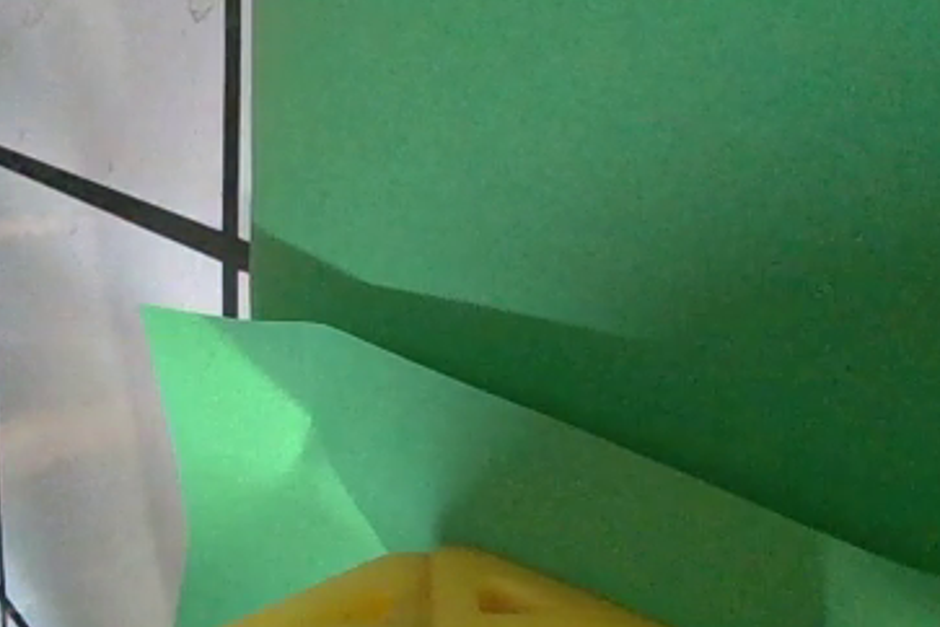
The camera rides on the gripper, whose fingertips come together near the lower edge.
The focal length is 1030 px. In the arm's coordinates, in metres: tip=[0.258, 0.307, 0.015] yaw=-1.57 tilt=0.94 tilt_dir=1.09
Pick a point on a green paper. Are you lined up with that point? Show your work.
Green paper: at (332, 454)
Spot straight below the gripper: (484, 588)
Error right in the picture ≈ -0.017 m
Error up in the picture ≈ 0.011 m
Picture right, in the arm's axes = (cos(yaw), sin(yaw)) = (cos(-1.57), sin(-1.57)) = (0.001, -1.000)
Picture up, in the arm's axes = (-sin(yaw), cos(yaw)) = (1.000, 0.001)
Move = error right × picture right + error up × picture up = -0.017 × (0.001, -1.000) + 0.011 × (1.000, 0.001) = (0.011, 0.017) m
Target = tip + move = (0.258, 0.307) + (0.011, 0.017) = (0.269, 0.324) m
Distance to move = √(0.011² + 0.017²) = 0.02025 m
Lined up (within 0.02 m)? 0.02025 ≥ 0.02, so no
